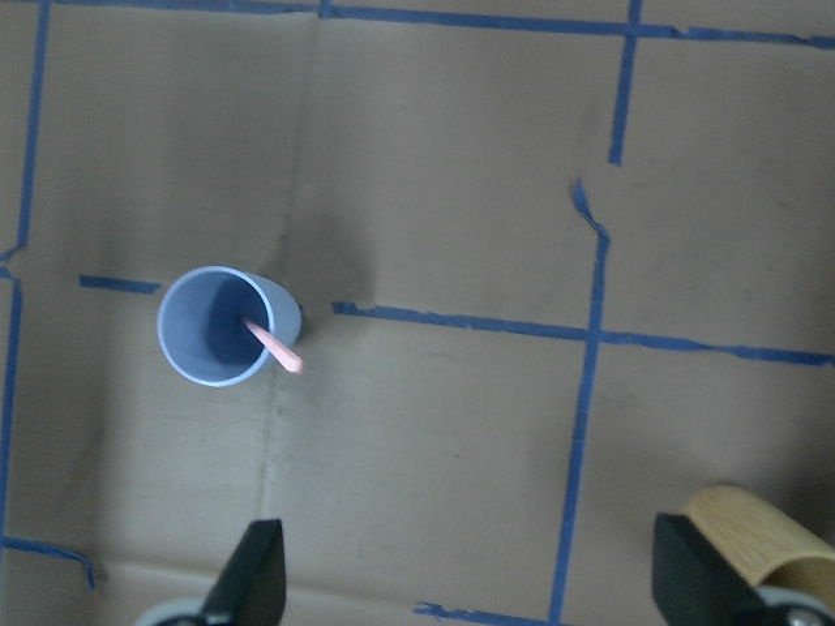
In order to align with the cup seen at [215, 326], should the arm translate left or right?
left
Looking down the gripper's axis, how far ahead of the tips is the cup seen at [215, 326], in inches?
approx. 11.9 inches
